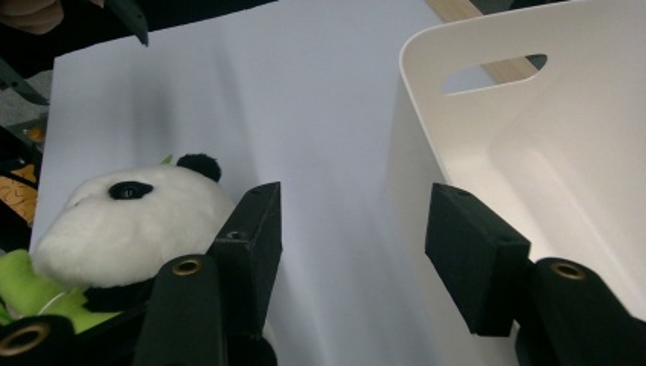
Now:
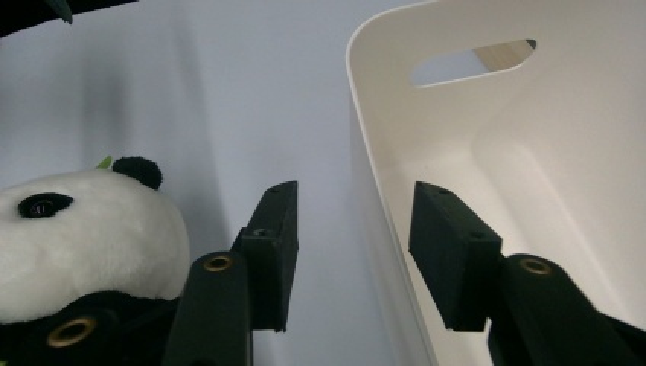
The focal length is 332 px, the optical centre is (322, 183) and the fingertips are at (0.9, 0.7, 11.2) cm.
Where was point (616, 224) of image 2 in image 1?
[629, 222]
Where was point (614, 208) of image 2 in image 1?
[626, 206]
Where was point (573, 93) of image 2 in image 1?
[579, 100]
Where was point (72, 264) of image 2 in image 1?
[160, 238]
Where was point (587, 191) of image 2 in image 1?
[599, 192]
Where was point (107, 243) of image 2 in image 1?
[186, 221]
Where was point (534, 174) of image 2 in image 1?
[548, 177]
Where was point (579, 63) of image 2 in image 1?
[582, 73]
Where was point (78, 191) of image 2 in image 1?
[157, 180]
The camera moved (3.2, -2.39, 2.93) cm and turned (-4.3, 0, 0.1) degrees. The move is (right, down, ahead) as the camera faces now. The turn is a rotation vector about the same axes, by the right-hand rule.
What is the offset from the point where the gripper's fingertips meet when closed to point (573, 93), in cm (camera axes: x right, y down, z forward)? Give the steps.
Match in image 1: (579, 100)
Lens distortion: small
With the camera's turn undone = (579, 100) rotated by (4.3, 0, -0.1) degrees = (585, 73)
Shift in y = 73 - 93 = -20 px
Pixels from centre = 73 - 183 = -110 px
Depth = (focal length * move down - pixels from centre * move ahead) / shift = (332 * (-2.39) - (-110) * 2.93) / (-20) = (-793.48 - (-322.3)) / (-20) = -471.18 / (-20) = 23.6 cm
Right of the camera ~ 18.0 cm
Down from the camera ~ -6.4 cm
From the fingertips = (right, down, depth) - fingertips = (18.0, -6.4, 23.6) - (0.9, 0.7, 11.2) = (17.1, -7.1, 12.4) cm
Between the fingers? no
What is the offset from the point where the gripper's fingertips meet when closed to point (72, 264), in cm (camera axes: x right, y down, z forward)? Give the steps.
Match in image 1: (160, 238)
Lens distortion: small
With the camera's turn undone = (160, 238) rotated by (4.3, 0, -0.1) degrees = (162, 213)
Shift in x = 162 - 72 = 90 px
Pixels from centre = 162 - 322 = -160 px
Depth = (focal length * move right - pixels from centre * move ahead) / shift = (332 * 3.2 - (-160) * 2.93) / 90 = (1062.4 - (-468.8)) / 90 = 1531.2 / 90 = 17.0 cm
Right of the camera ~ -13.0 cm
Down from the camera ~ 4.2 cm
From the fingertips = (right, down, depth) - fingertips = (-13.0, 4.2, 17.0) - (0.9, 0.7, 11.2) = (-13.9, 3.5, 5.8) cm
Between the fingers? no
